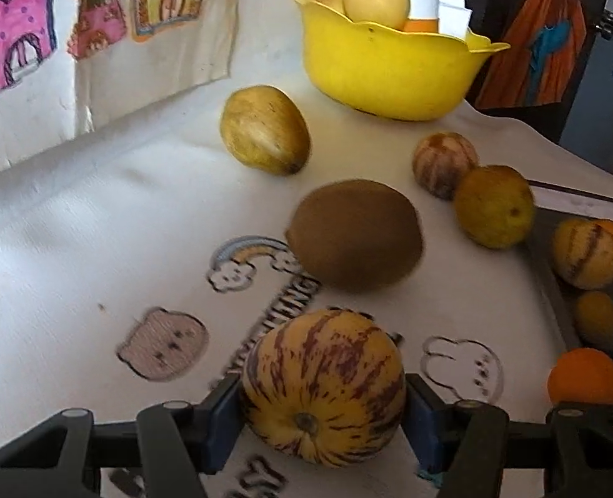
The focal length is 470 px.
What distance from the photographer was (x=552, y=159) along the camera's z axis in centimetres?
44.8

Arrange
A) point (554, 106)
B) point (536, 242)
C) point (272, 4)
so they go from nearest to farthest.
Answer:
point (536, 242) → point (272, 4) → point (554, 106)

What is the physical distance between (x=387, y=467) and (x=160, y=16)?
290 millimetres

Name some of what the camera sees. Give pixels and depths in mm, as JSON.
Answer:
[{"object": "brown kiwi-like fruit", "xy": [355, 234], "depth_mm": 202}, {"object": "yellow-green fruit", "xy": [265, 130], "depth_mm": 280}, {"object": "yellow bowl", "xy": [390, 71], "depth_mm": 370}, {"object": "striped melon", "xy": [324, 396], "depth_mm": 120}, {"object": "small striped fruit", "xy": [444, 165], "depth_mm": 304}, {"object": "greenish round fruit", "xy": [494, 207], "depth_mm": 251}]

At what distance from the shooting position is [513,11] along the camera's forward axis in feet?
2.371

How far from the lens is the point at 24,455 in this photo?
7.4 cm

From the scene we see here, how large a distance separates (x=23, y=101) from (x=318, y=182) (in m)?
0.191

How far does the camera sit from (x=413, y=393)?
12.3cm

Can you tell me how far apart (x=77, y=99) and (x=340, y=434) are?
0.222 meters

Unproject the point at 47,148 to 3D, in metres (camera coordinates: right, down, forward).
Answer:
(-0.140, -0.056, 0.220)

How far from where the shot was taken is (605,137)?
1587mm

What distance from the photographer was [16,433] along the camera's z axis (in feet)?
0.430

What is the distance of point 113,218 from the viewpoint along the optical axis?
0.239 metres

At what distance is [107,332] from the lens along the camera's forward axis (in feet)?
0.583

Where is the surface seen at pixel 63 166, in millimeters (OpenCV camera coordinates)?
(-145, -50, 246)

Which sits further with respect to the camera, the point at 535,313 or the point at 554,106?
the point at 554,106

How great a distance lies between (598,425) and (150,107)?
0.318 m

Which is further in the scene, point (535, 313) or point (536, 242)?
point (536, 242)
